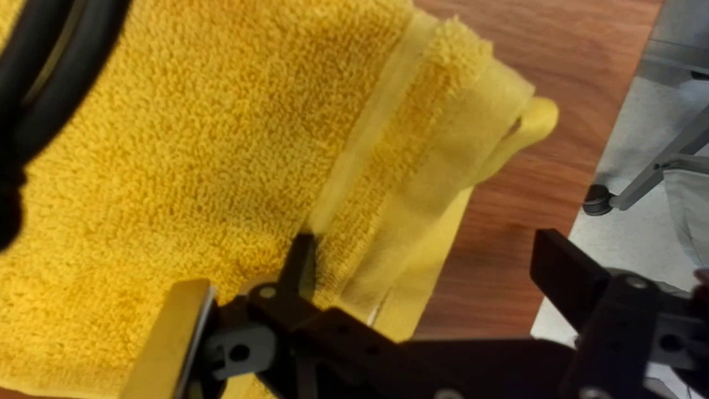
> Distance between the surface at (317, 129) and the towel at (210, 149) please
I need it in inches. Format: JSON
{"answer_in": 1.5}
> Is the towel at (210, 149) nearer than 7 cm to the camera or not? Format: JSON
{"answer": false}
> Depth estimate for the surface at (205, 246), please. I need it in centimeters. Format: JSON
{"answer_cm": 15.3}
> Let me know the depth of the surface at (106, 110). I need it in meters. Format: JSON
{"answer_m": 0.132}
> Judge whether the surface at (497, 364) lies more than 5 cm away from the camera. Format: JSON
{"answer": true}
